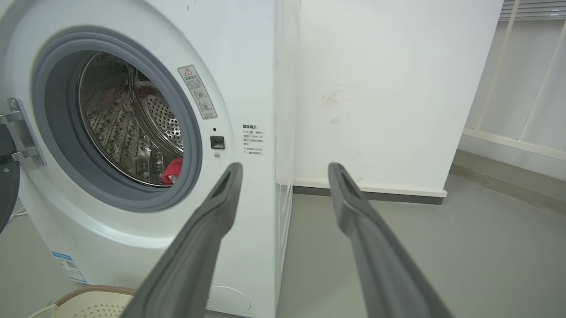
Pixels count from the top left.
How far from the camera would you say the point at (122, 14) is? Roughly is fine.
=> 30 cm
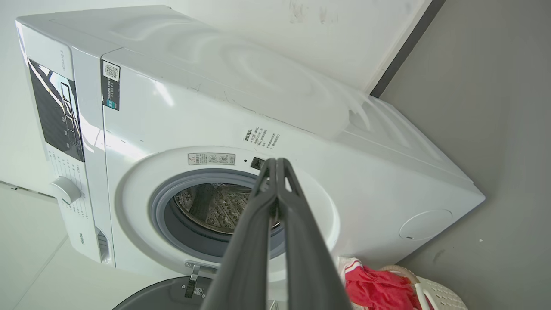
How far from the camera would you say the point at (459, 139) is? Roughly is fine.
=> 54 cm
